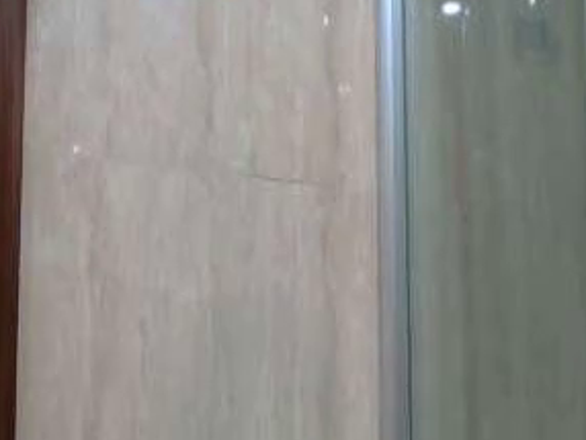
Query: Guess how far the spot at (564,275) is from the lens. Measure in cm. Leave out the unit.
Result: 72.5
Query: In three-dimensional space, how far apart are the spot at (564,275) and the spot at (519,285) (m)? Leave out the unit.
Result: 0.072
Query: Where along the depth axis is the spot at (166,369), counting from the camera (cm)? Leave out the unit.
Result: 87.0
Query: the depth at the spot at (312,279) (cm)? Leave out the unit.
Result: 96.6
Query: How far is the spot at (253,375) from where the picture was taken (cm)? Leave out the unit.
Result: 91.3
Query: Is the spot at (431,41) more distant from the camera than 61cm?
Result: Yes.
